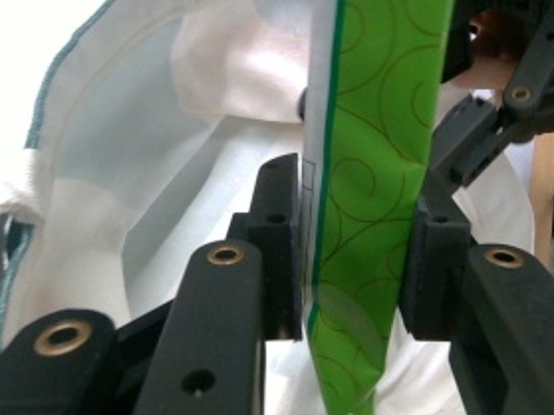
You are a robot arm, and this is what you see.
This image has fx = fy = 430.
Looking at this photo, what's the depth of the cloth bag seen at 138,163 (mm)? 231
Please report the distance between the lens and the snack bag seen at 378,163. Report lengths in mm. 83
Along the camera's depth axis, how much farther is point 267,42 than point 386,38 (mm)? 199
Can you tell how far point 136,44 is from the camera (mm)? 206
